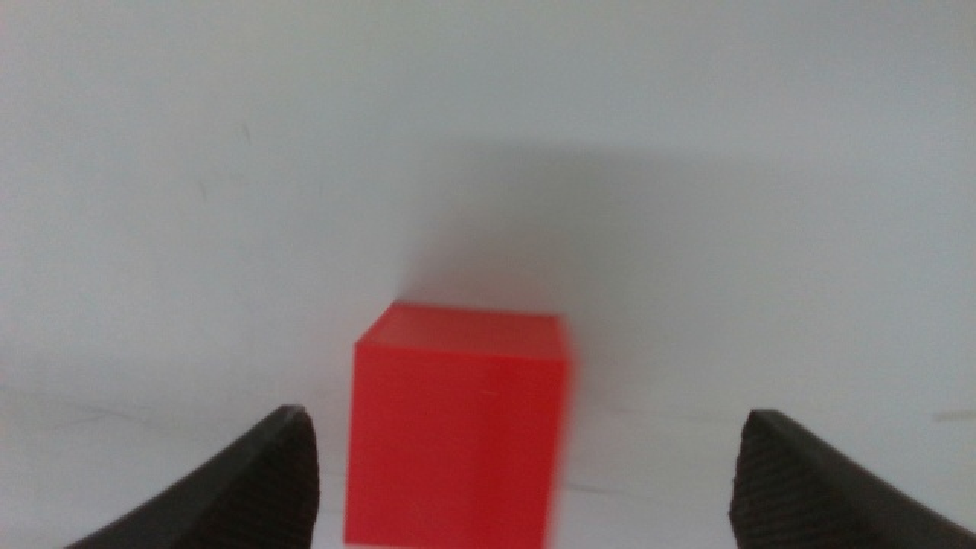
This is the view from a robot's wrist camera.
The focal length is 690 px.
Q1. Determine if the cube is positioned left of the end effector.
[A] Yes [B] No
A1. A

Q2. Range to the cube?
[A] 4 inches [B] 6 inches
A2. B

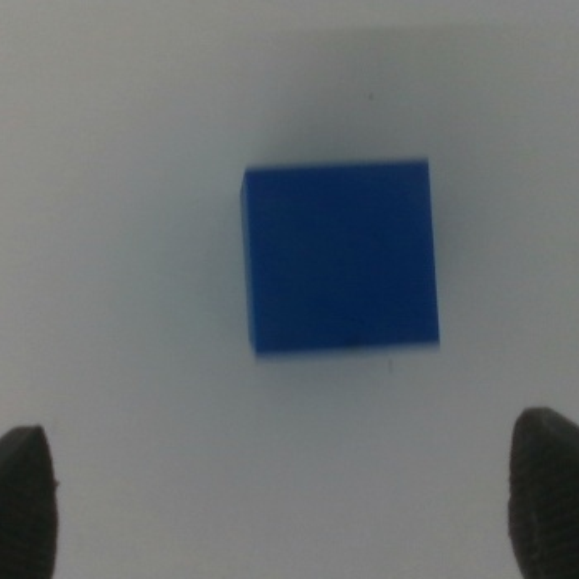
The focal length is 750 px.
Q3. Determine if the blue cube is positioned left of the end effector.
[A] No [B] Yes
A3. A

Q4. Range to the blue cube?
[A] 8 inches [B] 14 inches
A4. A

